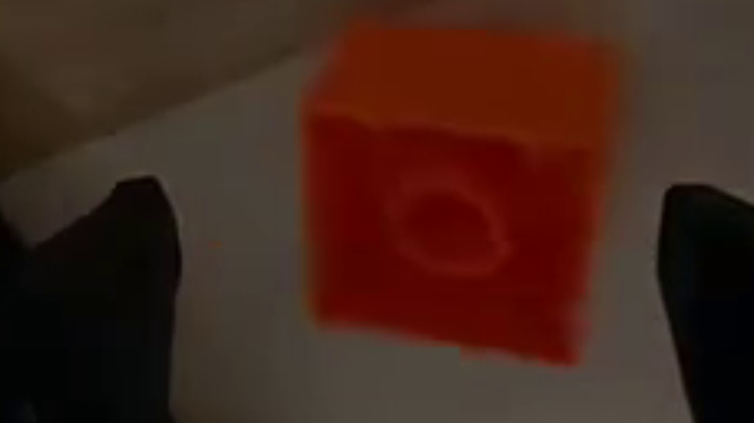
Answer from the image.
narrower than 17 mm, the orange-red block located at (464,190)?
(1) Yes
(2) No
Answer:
2
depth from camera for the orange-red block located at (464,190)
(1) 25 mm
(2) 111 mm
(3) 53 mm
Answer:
2
